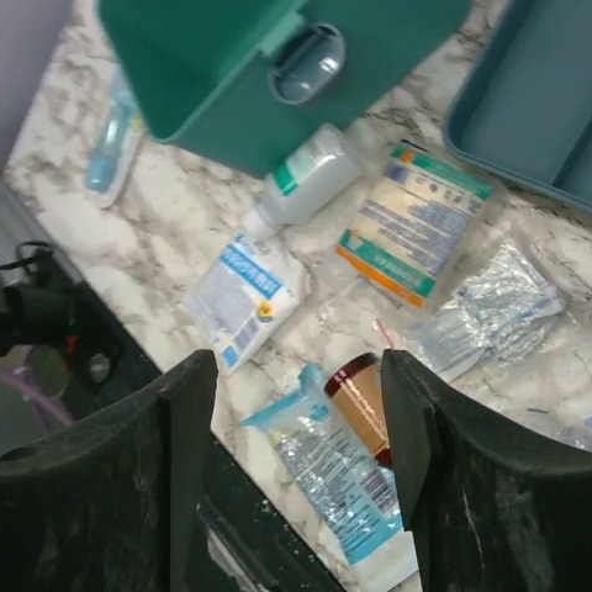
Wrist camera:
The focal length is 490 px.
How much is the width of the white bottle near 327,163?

About 41mm.

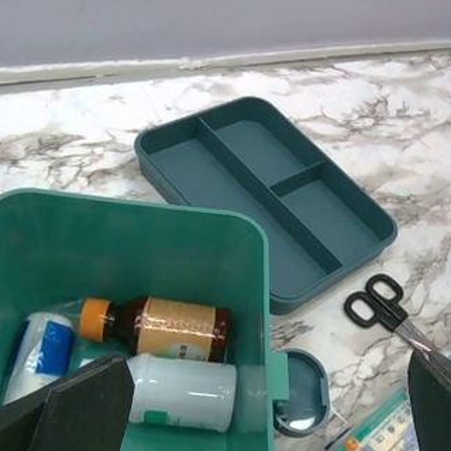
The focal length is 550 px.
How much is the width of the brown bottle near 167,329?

About 38mm.

